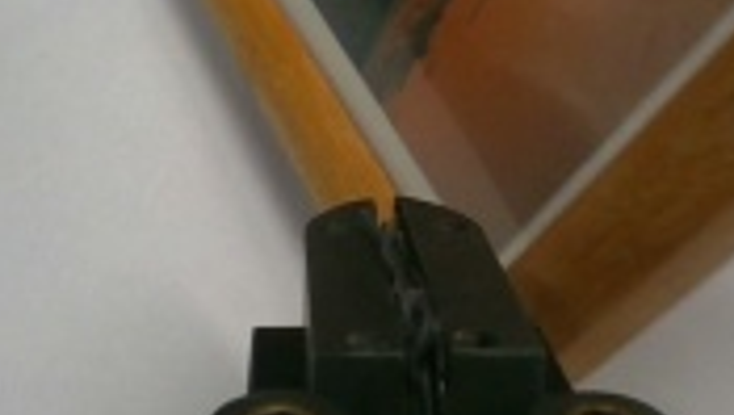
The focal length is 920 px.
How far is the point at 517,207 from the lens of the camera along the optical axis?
0.121 meters

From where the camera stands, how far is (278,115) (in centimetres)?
14.9

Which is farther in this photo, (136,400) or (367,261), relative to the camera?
(136,400)

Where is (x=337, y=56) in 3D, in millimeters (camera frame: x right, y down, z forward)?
(-5, -24, 148)

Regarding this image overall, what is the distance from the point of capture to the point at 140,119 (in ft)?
0.548

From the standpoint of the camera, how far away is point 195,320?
5.77 inches

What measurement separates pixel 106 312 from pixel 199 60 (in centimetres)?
5.5

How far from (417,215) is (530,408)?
27mm

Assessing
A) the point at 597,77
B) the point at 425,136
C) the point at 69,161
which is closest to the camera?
the point at 597,77

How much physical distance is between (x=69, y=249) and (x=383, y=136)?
0.057 m

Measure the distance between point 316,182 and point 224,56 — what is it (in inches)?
2.03

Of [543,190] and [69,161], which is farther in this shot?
[69,161]

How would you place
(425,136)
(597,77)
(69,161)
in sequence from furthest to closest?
1. (69,161)
2. (425,136)
3. (597,77)

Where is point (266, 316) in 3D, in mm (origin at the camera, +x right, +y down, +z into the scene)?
(-17, 18, 148)

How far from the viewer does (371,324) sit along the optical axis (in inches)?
3.01

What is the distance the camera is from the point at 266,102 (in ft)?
0.498

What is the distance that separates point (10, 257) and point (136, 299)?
23 millimetres

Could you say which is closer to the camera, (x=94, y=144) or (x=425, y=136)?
(x=425, y=136)

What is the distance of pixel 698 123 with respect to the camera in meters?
0.101

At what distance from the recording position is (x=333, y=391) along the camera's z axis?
7.2cm

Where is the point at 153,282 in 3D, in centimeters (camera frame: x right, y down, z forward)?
(-3.6, 1.3, 14.9)

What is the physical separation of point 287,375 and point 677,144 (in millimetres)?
51

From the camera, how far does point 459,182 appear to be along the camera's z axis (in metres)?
0.129
